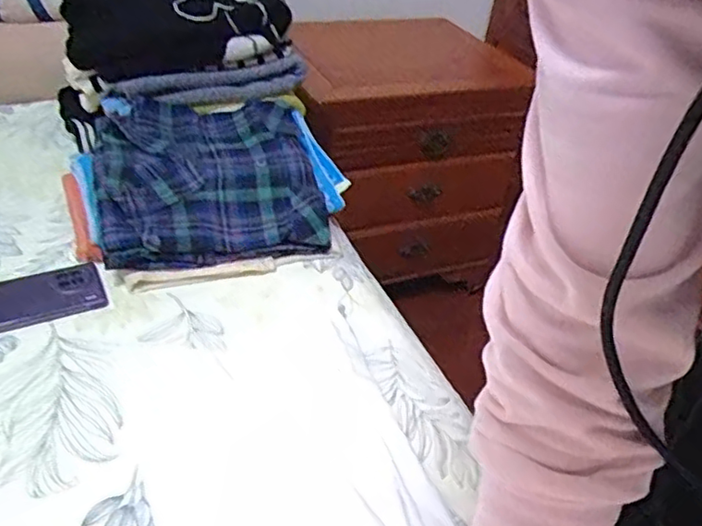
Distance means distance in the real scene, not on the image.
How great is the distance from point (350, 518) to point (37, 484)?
0.837 ft

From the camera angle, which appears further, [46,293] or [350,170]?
[350,170]

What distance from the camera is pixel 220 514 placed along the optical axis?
49.9 cm

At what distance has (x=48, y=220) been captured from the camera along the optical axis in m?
0.829

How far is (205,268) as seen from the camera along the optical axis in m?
0.732

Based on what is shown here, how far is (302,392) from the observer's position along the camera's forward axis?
59.5cm

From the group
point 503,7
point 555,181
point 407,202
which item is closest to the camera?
point 555,181

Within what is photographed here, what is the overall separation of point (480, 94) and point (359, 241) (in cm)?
40.4

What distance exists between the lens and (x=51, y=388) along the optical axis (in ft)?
1.958

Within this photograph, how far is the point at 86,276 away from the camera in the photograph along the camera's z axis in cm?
72.9

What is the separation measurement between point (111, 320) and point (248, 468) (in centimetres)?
24.6

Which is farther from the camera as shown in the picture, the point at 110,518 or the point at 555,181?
the point at 110,518

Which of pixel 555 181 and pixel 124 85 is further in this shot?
pixel 124 85

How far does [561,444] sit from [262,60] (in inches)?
30.35

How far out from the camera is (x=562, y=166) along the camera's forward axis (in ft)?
0.939

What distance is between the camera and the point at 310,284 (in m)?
0.743

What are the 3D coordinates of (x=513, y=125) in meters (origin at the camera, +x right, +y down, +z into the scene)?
(0.366, -0.312, 1.427)

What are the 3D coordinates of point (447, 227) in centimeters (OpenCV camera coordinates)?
(24.0, -8.8, 157.2)

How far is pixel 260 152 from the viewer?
0.847 meters

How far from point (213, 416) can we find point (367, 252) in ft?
2.971

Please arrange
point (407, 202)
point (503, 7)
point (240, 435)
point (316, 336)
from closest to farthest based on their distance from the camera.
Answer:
point (240, 435) < point (316, 336) < point (407, 202) < point (503, 7)

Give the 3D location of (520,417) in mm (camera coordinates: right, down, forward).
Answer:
(89, 81, 333)

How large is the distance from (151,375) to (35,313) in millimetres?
174
